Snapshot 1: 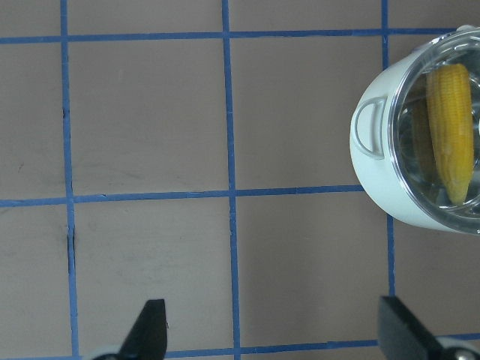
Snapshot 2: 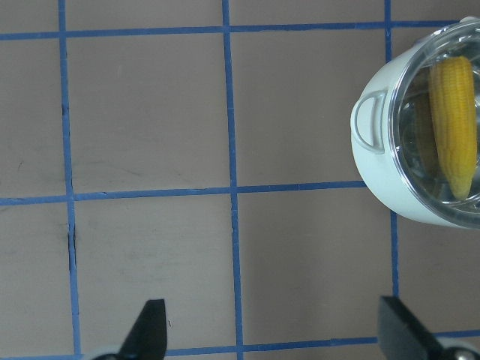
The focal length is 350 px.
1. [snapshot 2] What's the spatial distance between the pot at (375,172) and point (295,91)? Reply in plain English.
The distance of the pot at (375,172) from point (295,91) is about 6.8 inches.
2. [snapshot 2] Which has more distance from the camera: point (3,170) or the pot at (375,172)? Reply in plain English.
As for the pot at (375,172) and point (3,170), the farther away is point (3,170).
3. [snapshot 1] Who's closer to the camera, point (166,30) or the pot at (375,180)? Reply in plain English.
The nearer to the camera, of point (166,30) and the pot at (375,180), is the pot at (375,180).
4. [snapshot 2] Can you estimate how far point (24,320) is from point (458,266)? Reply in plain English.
The distance of point (458,266) from point (24,320) is about 25.6 inches.
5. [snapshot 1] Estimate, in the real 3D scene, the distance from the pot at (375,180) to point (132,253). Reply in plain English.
The vector from the pot at (375,180) to point (132,253) has a length of 14.0 inches.
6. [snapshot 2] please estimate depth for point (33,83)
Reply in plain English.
The range from the camera to point (33,83) is 19.9 inches.
